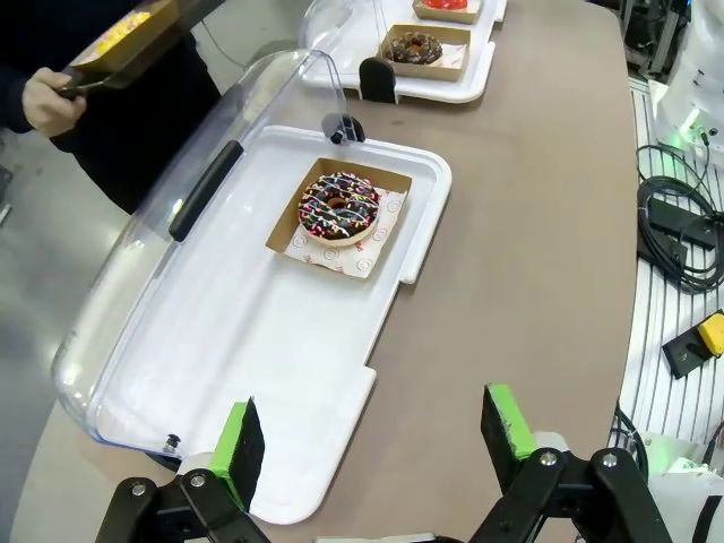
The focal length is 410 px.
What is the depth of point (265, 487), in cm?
36.2
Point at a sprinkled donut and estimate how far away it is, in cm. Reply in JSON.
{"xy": [341, 204], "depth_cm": 47.9}
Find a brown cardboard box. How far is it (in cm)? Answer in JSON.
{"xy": [454, 36], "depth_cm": 61.9}
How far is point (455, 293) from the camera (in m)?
0.436
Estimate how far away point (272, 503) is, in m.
0.347
